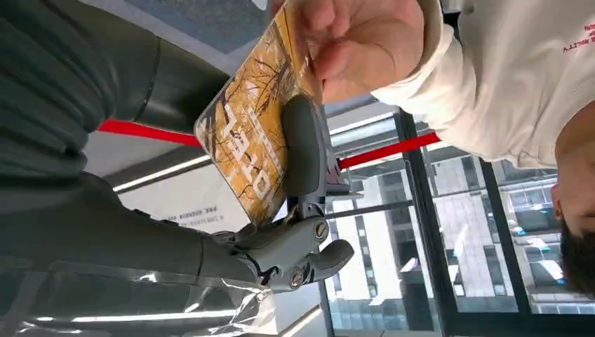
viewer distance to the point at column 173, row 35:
60.9 in.
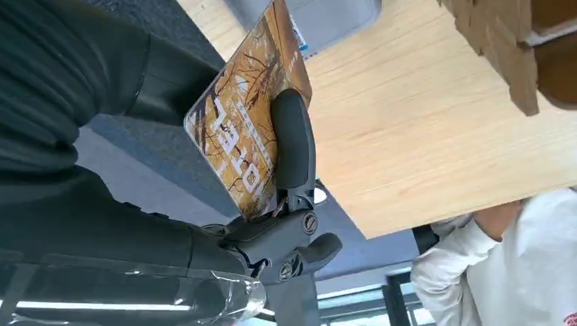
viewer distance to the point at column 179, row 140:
52.5 in.
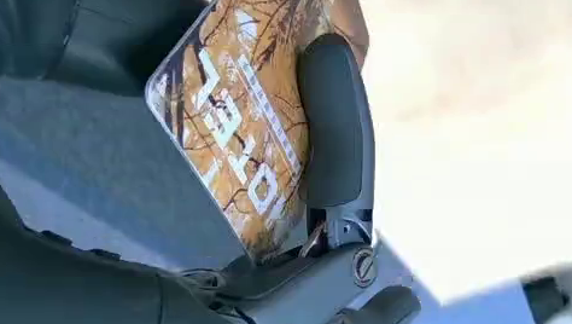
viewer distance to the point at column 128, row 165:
55.6 in.
